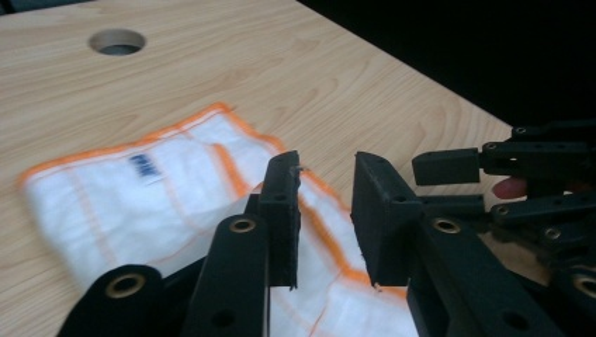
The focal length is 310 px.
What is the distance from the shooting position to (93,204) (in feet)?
0.604

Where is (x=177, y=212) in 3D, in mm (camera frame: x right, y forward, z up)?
(-75, 190, -27)

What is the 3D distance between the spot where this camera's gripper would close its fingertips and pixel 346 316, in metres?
0.093

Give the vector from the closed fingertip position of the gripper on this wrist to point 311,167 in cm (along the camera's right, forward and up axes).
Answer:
(0.1, 12.3, 0.8)

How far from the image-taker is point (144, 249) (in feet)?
0.565

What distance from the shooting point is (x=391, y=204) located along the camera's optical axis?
73 mm

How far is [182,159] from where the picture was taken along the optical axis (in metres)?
0.214

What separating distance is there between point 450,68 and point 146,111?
401 millimetres

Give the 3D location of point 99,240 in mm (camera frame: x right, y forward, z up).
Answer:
(-113, 171, -41)

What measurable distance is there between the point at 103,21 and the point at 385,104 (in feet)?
0.998

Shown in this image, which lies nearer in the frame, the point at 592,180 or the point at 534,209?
the point at 534,209

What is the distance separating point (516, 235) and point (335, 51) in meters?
0.282

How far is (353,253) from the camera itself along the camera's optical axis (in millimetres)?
193

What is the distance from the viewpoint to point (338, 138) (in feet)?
0.866

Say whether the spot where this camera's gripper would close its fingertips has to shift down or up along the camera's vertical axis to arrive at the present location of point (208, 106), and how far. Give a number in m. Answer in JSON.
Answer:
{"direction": "up", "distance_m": 0.060}

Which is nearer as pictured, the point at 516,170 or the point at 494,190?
the point at 516,170

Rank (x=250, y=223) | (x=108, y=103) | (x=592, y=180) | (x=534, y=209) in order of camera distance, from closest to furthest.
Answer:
(x=250, y=223)
(x=534, y=209)
(x=592, y=180)
(x=108, y=103)

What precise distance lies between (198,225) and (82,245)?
6.3 cm

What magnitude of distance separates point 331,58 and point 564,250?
28.6 cm

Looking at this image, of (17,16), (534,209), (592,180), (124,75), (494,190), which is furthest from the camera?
(17,16)

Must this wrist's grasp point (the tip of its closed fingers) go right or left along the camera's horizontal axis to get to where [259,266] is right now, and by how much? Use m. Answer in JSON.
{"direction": "left", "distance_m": 0.017}

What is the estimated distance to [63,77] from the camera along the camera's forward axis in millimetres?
250

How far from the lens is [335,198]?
22.0cm

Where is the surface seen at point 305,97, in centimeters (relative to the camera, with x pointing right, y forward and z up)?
(0.7, 29.2, 6.8)

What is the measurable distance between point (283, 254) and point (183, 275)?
24mm

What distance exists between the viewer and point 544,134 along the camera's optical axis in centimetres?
18.6

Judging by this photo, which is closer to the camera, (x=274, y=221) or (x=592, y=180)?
(x=274, y=221)
